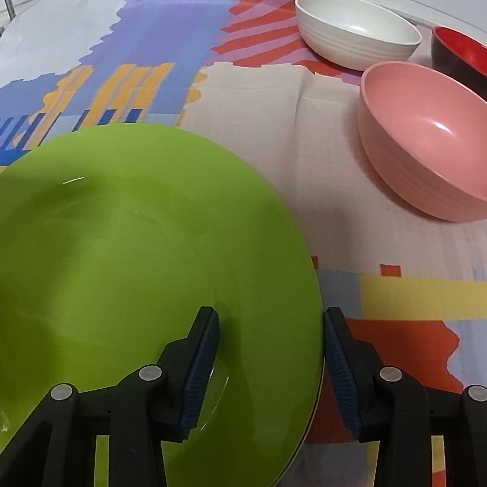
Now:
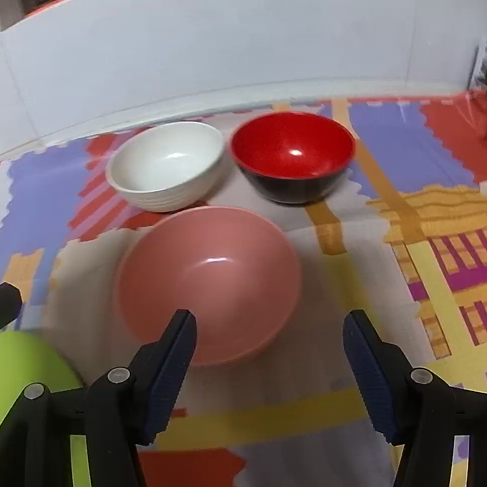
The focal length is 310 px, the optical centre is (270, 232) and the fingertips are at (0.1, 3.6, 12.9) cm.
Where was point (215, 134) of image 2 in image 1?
[404, 23]
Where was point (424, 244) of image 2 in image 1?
out of view
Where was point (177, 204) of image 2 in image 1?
[359, 64]
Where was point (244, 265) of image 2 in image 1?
[460, 139]
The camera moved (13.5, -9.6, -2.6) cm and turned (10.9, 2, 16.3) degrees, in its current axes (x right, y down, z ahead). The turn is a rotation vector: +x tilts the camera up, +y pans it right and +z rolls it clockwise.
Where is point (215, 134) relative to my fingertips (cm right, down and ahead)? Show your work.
In image 1: (404, 23)
Lens distortion: too large to triangulate
Depth ≈ 32.6 cm
Right of the camera ≈ -6.0 cm
Down from the camera ≈ -10.8 cm
Offset = (right, down, depth) - fingertips = (-6.0, -10.8, 32.6) - (0.1, 3.6, 12.9) = (-6.1, -14.4, 19.7) cm
Between the fingers? no
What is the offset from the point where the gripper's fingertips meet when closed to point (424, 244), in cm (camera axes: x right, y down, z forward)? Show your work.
In image 1: out of view, so can't triangulate
Depth ≈ 27.4 cm
Right of the camera ≈ 14.9 cm
Down from the camera ≈ 1.2 cm
Offset = (right, down, depth) - fingertips = (14.9, 1.2, 27.4) - (0.1, 3.6, 12.9) = (14.8, -2.4, 14.5) cm
Between the fingers? no
